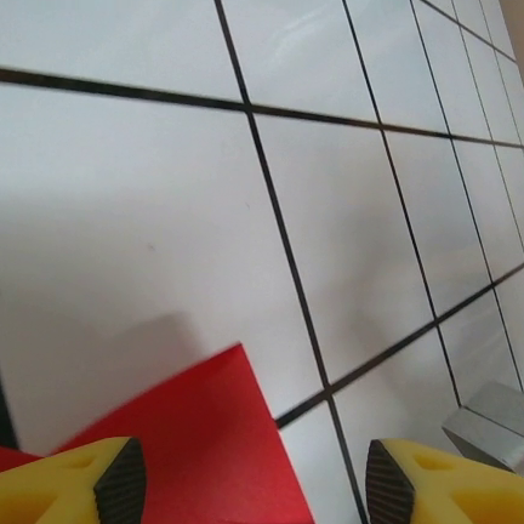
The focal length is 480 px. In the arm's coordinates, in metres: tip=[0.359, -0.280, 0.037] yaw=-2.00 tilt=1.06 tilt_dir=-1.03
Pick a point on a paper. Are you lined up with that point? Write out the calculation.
Paper: pixel (208, 442)
Spot straight below the gripper: (167, 458)
Error right in the picture ≈ 0.012 m
Error up in the picture ≈ 0.003 m
Picture right, in the arm's axes = (cos(yaw), sin(yaw)) = (cos(-2.00), sin(-2.00)) = (-0.416, -0.909)
Picture up, in the arm's axes = (-sin(yaw), cos(yaw)) = (0.909, -0.416)
Move = error right × picture right + error up × picture up = 0.012 × (-0.416, -0.909) + 0.003 × (0.909, -0.416) = (-0.002, -0.012) m
Target = tip + move = (0.359, -0.280) + (-0.002, -0.012) = (0.357, -0.292) m
Distance to move = √((-0.002)² + (-0.012)²) = 0.012 m
Lined up (within 0.02 m)? 0.012 < 0.02, so yes
